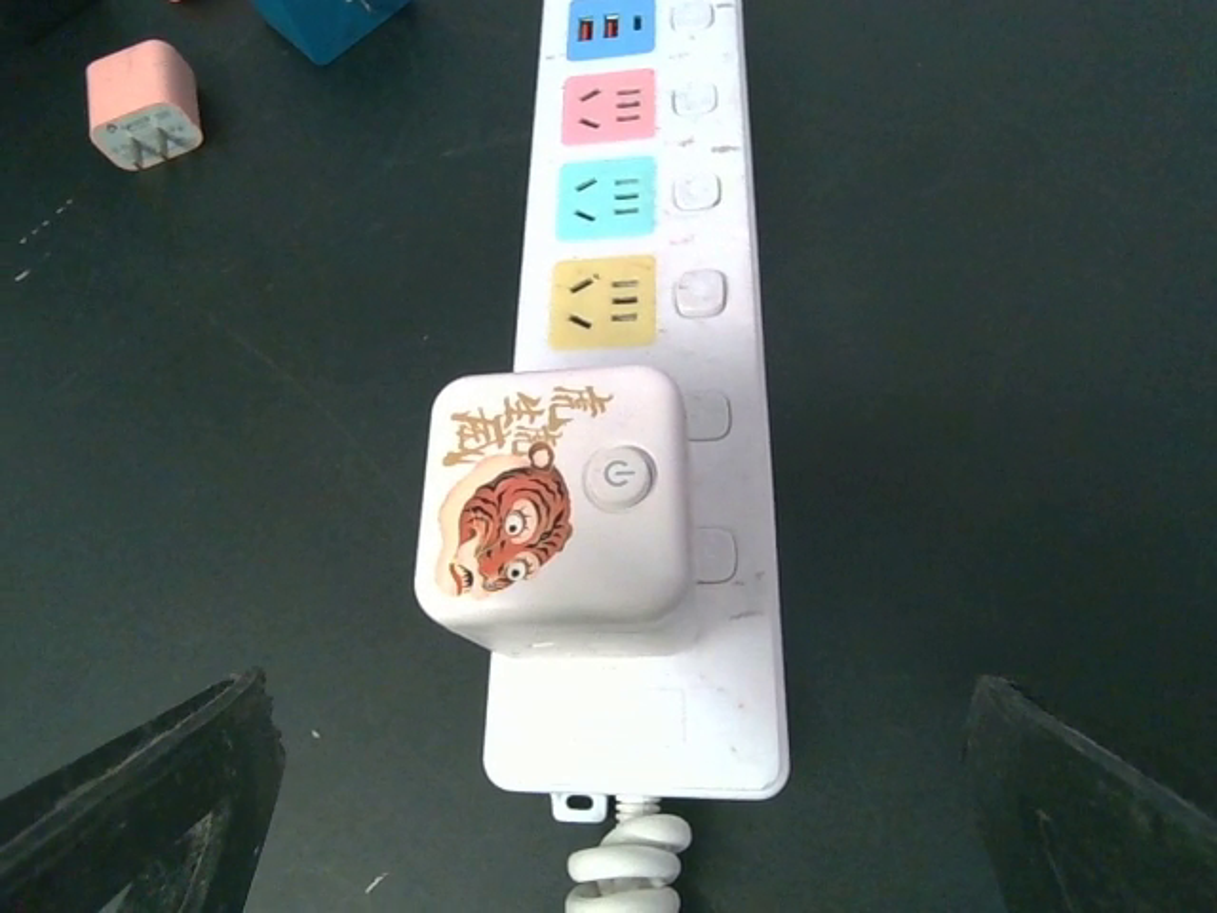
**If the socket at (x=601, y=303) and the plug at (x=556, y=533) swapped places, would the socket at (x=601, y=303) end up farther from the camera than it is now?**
No.

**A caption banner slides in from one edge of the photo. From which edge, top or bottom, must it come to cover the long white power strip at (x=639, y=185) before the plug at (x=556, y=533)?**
Top.

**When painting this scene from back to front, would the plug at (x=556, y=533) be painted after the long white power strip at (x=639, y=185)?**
Yes.

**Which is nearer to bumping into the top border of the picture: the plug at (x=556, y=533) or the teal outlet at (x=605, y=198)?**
The teal outlet.

